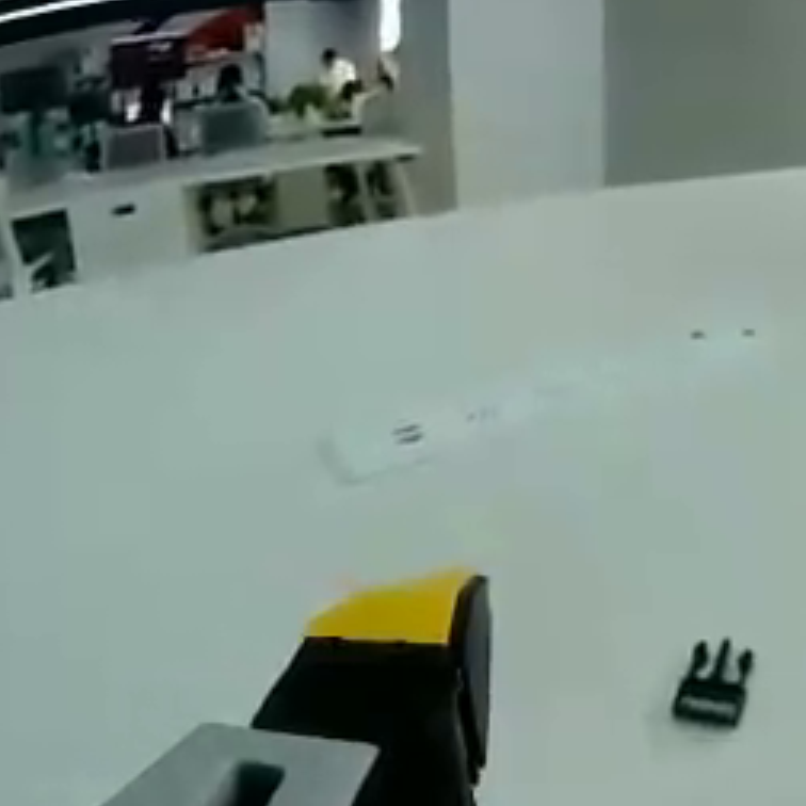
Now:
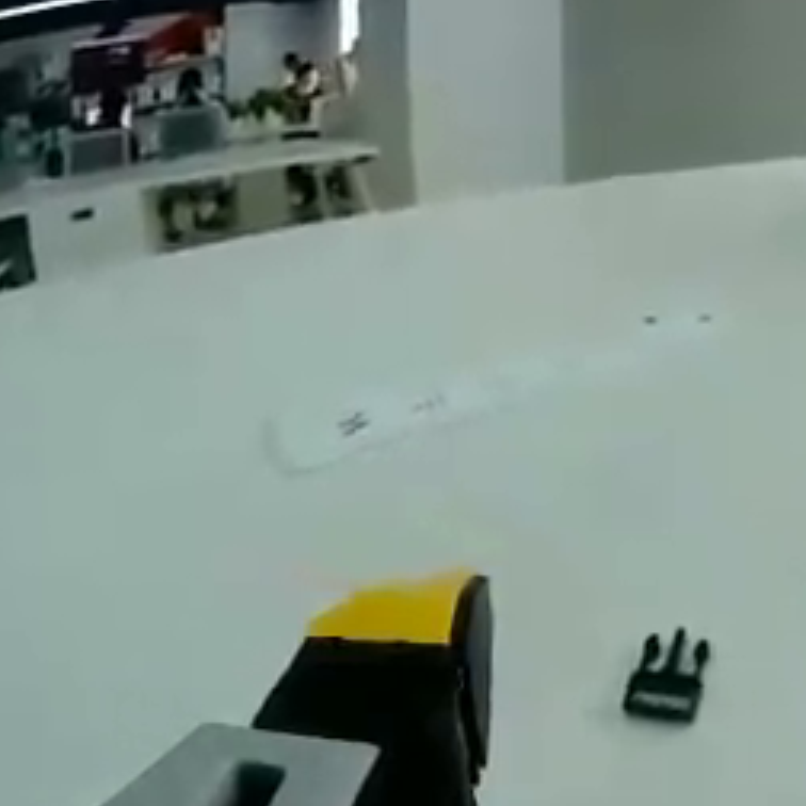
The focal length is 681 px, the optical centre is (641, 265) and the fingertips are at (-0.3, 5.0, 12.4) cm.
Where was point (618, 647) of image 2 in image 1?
[667, 654]
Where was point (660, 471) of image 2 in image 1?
[701, 484]
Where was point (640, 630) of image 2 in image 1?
[689, 638]
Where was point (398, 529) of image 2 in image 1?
[438, 537]
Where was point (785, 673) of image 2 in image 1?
out of view
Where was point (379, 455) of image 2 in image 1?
[432, 467]
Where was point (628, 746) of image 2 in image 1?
[672, 749]
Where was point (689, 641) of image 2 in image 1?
[734, 650]
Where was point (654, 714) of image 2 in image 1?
[701, 719]
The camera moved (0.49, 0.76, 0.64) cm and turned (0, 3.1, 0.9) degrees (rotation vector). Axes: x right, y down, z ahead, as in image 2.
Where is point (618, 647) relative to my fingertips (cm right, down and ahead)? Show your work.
Same point in image 1: (667, 654)
Lens distortion: too large to triangulate
Estimated depth ≈ 17.9 cm
Right of the camera ≈ -0.7 cm
Down from the camera ≈ 11.3 cm
Offset = (right, down, depth) - fingertips = (-0.7, 11.3, 17.9) - (-0.3, 5.0, 12.4) = (-0.4, 6.3, 5.5) cm
Between the fingers? no
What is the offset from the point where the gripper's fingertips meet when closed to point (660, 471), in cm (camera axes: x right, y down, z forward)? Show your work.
Same point in image 1: (701, 484)
Lens distortion: too large to triangulate
Estimated depth ≈ 27.5 cm
Right of the camera ≈ 0.8 cm
Down from the camera ≈ 8.6 cm
Offset = (right, down, depth) - fingertips = (0.8, 8.6, 27.5) - (-0.3, 5.0, 12.4) = (1.1, 3.6, 15.1) cm
Between the fingers? no
